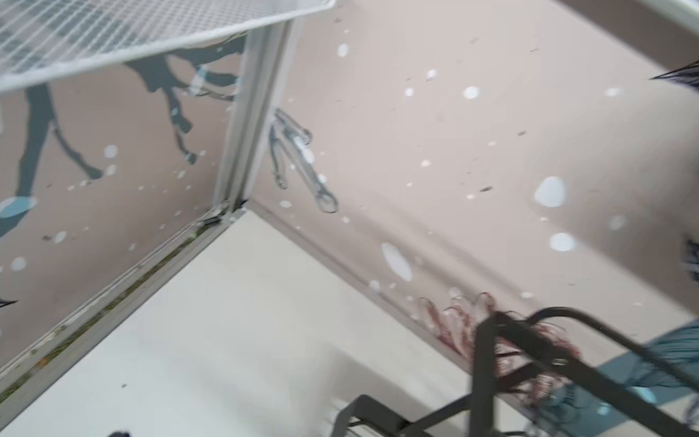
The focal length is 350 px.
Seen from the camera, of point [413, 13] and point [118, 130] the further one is point [413, 13].
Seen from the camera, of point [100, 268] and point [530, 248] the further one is point [530, 248].
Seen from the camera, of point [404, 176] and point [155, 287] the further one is point [404, 176].
